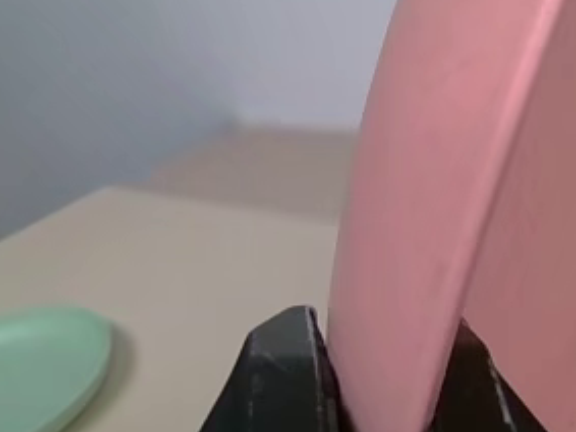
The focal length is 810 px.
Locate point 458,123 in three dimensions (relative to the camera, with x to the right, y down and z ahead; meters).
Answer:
(0.013, -0.007, 0.062)

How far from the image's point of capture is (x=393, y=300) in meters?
0.065

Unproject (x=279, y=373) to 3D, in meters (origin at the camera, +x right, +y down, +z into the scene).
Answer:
(-0.001, 0.014, 0.071)

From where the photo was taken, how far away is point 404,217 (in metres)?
0.065

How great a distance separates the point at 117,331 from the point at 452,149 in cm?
56.8

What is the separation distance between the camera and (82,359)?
0.571m

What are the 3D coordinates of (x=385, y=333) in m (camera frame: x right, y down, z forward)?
(0.008, 0.010, 0.066)

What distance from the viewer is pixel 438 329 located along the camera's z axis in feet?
0.203

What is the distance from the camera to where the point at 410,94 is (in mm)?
67

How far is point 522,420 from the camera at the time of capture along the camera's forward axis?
65 millimetres

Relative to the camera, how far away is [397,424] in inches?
2.53

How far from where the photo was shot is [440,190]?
0.203 ft

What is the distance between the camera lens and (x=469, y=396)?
0.066 metres
